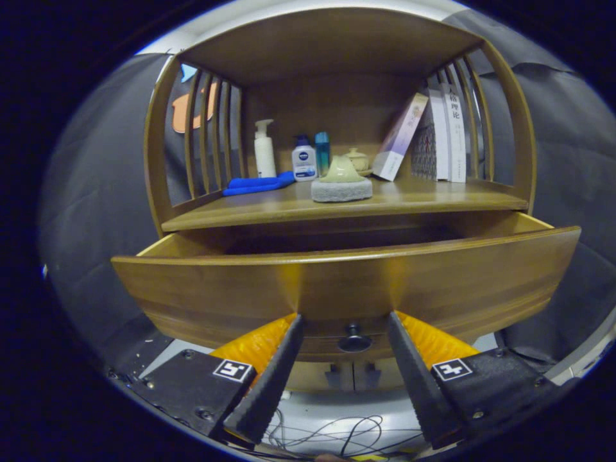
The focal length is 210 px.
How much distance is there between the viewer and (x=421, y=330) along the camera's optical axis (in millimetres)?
97

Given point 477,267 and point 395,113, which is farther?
point 395,113

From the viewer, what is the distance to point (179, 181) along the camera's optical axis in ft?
2.675

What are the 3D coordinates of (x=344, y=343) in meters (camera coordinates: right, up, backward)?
(0.023, -0.096, -0.130)

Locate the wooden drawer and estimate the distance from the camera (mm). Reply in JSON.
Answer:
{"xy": [345, 282], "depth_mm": 124}

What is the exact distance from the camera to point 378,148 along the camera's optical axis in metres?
0.484

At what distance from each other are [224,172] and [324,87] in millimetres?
366

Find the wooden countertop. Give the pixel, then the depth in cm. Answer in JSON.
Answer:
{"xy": [441, 196], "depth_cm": 21.7}

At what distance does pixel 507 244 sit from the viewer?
0.097 m

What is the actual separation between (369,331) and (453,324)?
79 millimetres

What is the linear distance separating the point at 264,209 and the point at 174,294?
151 mm

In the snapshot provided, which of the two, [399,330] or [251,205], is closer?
[399,330]

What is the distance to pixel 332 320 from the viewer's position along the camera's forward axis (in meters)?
0.139

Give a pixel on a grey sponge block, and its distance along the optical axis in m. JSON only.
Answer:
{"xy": [342, 190], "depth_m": 0.216}

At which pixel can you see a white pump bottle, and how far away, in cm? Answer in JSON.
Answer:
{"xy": [264, 151], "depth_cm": 45.8}

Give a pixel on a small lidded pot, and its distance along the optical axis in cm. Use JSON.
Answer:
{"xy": [357, 158], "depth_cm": 43.5}

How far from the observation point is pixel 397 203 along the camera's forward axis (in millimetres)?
200

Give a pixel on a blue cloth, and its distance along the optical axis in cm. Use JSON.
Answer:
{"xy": [258, 185], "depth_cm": 42.5}

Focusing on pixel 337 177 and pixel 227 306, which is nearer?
pixel 227 306

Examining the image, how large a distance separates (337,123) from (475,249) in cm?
50.4

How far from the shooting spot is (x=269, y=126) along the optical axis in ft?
1.508

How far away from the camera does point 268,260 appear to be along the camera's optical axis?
128mm

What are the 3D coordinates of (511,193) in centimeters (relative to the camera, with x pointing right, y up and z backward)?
(30.4, 7.0, -19.1)
